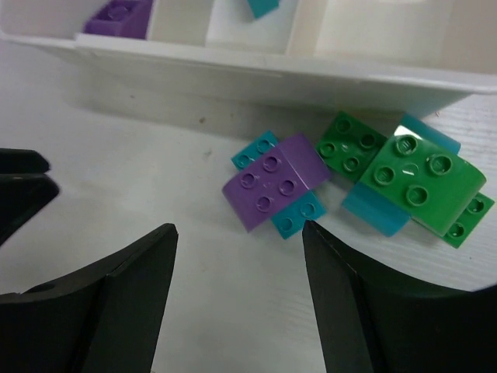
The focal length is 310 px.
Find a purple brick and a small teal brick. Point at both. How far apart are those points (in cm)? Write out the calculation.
Purple brick: pixel (290, 170), depth ~ 17.0 cm
Small teal brick: pixel (289, 221), depth ~ 18.7 cm
Gap across the image ~ 3.0 cm
Depth gap = 18.7 - 17.0 = 1.7 cm
Straight-line distance = sqrt(gap across the image**2 + depth gap**2) = sqrt(3.0**2 + 1.7**2) = 3.4 cm
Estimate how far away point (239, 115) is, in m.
0.231
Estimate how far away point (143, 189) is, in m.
0.254
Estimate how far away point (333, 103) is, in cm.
17.8
